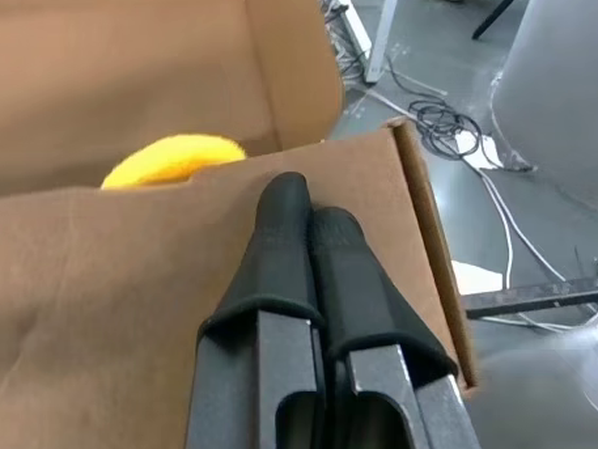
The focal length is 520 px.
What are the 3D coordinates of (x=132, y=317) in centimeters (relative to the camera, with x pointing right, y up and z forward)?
(-3.2, -1.8, 9.8)

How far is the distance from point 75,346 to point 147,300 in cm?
1.6

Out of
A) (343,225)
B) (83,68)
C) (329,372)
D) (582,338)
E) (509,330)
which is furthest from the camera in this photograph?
(509,330)

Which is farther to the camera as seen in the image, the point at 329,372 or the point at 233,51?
the point at 233,51

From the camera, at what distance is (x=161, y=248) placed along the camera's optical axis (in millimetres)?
102

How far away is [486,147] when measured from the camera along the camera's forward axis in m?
1.47

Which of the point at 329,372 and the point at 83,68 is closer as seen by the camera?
the point at 329,372

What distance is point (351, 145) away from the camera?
122mm

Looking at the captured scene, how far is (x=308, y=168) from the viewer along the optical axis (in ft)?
0.38

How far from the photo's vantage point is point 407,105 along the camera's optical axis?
1569 millimetres

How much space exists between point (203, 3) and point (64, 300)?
0.22 meters

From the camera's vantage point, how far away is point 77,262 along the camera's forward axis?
0.10 m

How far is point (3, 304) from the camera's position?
9.4cm

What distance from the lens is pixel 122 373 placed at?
95 mm

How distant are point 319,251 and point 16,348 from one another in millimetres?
61

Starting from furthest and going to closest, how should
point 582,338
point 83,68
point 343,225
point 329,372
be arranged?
point 582,338 → point 83,68 → point 343,225 → point 329,372

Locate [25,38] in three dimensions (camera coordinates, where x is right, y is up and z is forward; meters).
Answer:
(-0.135, 0.092, 0.240)

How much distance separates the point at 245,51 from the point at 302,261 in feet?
0.75

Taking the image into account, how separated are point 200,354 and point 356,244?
3.2cm

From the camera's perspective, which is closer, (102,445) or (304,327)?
(304,327)

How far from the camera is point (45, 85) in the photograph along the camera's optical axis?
24.2 centimetres

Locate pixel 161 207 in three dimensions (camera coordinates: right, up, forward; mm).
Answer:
(-28, 3, 104)

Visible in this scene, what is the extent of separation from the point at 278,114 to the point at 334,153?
164 millimetres
